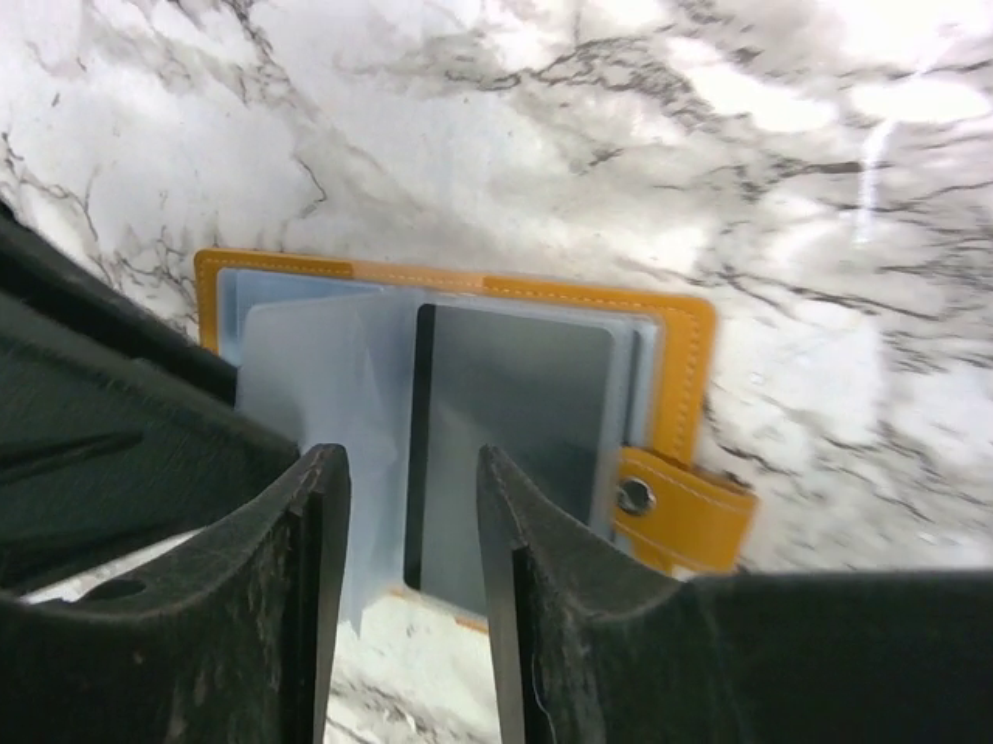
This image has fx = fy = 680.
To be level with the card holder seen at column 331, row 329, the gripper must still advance 3.1 cm.
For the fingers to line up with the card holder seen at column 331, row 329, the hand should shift 1.9 cm left.
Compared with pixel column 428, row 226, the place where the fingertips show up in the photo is lower.
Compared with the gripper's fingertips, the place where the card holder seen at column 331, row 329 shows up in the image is higher.
